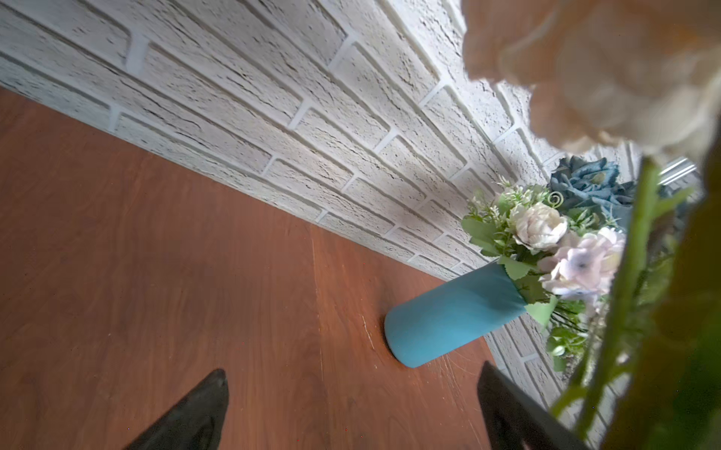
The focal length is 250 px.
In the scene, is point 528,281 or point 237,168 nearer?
point 528,281

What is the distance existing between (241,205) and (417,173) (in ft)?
1.023

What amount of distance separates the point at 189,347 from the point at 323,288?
0.644ft

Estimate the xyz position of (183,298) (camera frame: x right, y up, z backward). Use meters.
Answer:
(-0.177, -0.062, -0.262)

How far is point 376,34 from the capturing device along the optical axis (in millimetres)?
303

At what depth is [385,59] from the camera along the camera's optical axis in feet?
1.068

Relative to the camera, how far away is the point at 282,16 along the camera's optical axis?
0.276 meters

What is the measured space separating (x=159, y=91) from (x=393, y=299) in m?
0.479

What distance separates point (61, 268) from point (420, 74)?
0.432 m

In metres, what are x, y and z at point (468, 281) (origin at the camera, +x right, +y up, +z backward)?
(0.168, -0.064, -0.371)

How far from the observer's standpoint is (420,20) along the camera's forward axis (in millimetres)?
300

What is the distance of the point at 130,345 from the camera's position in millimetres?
215

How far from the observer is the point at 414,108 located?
38.2 cm

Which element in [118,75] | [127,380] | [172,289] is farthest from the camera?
[118,75]

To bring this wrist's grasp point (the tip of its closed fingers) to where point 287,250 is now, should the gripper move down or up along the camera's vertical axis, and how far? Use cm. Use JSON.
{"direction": "up", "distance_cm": 2.8}

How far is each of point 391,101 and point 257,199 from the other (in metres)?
0.251

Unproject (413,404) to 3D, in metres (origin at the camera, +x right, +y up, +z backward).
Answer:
(0.095, -0.254, -0.404)

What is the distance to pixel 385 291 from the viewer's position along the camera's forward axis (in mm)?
520

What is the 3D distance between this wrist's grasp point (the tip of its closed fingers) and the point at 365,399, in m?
0.302

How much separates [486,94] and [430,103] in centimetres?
8.8

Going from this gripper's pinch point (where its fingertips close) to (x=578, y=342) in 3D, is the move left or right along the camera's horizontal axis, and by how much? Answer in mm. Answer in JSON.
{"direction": "right", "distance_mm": 226}

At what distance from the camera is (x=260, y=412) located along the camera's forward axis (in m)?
0.254

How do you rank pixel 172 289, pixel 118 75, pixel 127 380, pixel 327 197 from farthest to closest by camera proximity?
1. pixel 327 197
2. pixel 118 75
3. pixel 172 289
4. pixel 127 380

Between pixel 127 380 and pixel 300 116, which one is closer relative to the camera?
pixel 127 380

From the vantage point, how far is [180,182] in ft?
1.091

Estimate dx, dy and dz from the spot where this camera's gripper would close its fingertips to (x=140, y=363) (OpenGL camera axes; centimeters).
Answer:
(-18.0, -5.1, -11.9)

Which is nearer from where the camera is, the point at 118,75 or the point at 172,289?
the point at 172,289
